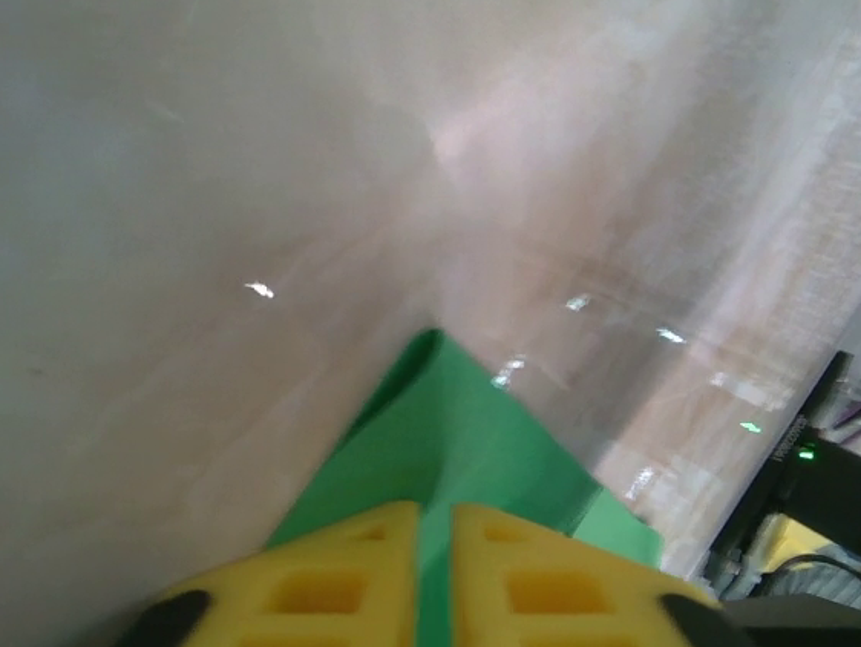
- the paper at [454, 428] camera depth: 9 cm
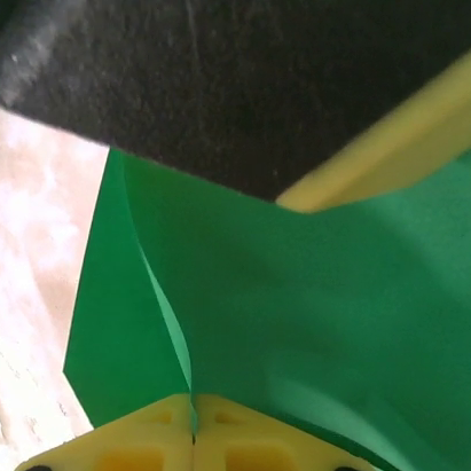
- the paper at [343, 312] camera depth: 10 cm
